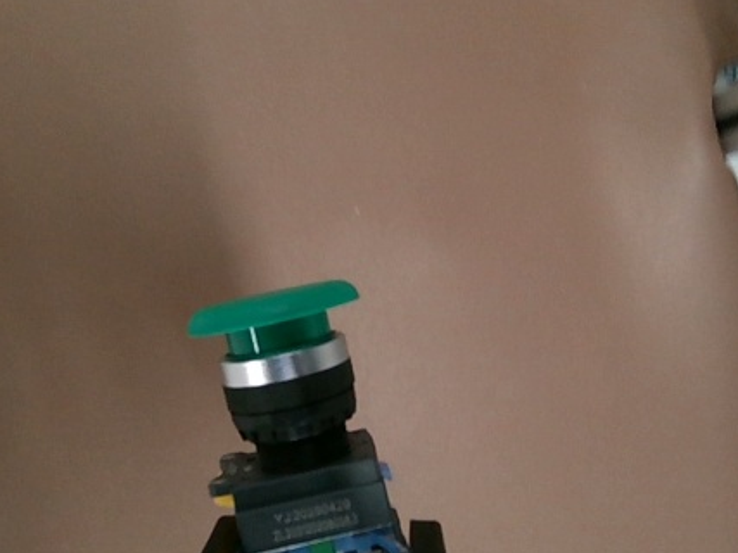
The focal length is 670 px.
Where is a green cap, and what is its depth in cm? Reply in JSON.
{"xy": [275, 322], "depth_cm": 14.4}
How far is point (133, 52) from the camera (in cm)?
35.3
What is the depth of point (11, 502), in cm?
35.0
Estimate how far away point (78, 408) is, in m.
0.355
